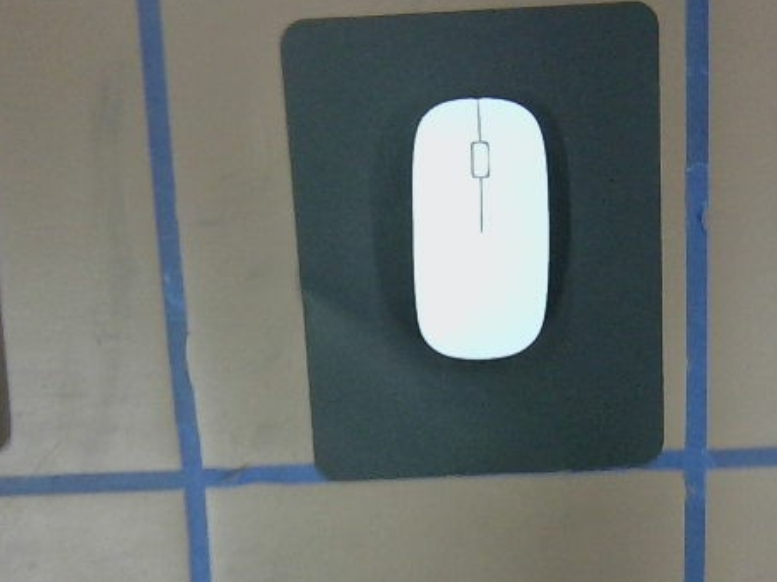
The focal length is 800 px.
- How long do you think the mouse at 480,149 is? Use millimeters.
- I make the mouse at 480,149 about 112 mm.
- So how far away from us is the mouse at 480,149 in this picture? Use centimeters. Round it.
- It's about 33 cm away.
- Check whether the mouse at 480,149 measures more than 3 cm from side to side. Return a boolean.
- True
